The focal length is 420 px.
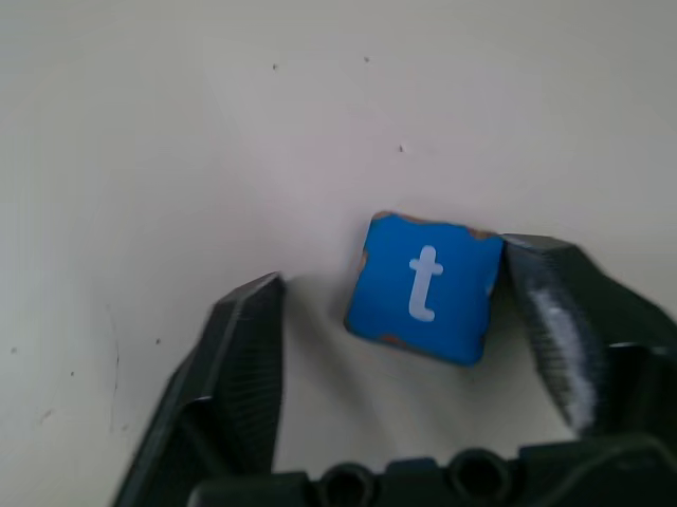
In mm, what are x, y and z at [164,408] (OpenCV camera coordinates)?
(-26, 24, 65)

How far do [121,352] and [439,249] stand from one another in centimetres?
8.9

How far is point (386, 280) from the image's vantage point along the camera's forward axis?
0.313 ft

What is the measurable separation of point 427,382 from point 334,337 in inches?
0.99

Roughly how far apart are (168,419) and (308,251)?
0.192ft

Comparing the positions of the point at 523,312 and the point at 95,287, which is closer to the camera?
the point at 523,312

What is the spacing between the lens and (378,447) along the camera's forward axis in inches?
3.88

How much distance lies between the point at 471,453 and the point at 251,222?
0.08m

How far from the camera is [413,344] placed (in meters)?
0.09

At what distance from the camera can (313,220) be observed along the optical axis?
4.49 inches

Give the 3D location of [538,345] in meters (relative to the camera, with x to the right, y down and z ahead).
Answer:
(0.039, 0.018, 0.079)

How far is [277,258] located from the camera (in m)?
0.11

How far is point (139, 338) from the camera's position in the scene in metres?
0.11

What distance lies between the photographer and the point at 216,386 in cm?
6.6

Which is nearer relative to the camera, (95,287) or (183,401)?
(183,401)

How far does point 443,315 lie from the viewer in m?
0.09

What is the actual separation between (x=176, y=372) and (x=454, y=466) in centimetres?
4.6

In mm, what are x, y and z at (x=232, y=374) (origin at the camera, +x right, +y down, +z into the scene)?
(-17, 21, 70)

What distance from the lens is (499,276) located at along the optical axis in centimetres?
10.6

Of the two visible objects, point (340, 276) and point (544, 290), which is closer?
point (544, 290)
